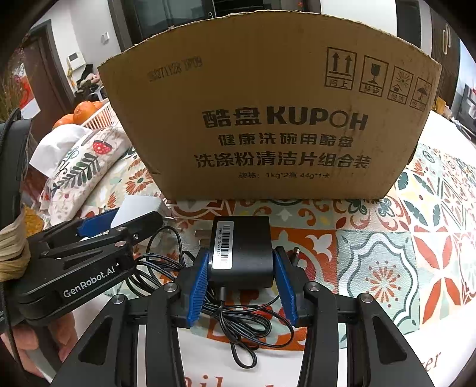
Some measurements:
Edge to edge, how wide is the black adapter?
(a) 5.5 centimeters
(b) 3.8 centimeters
b
what is distance between the tall cardboard box near 261,104 and the patterned cloth near 342,237
(a) 12.2 centimeters
(b) 22.8 centimeters
a
